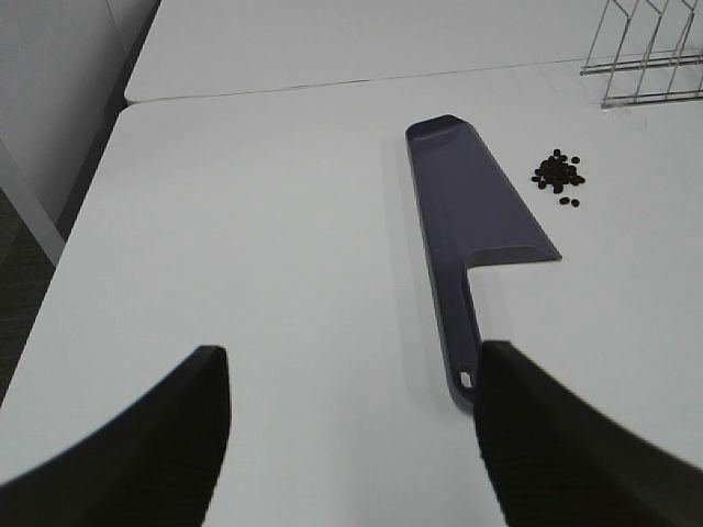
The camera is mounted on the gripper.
additional distance the beans near (558, 175) beyond pixel (352, 333): 10.6 cm
additional distance pixel (387, 200) beyond pixel (510, 349): 40.9 cm
distance from camera to pixel (327, 335): 42.5 cm
range to pixel (389, 310): 43.7 cm
lens-to-pixel (672, 221) distance: 48.2 cm
lens-to-pixel (186, 296) distance: 45.9 cm
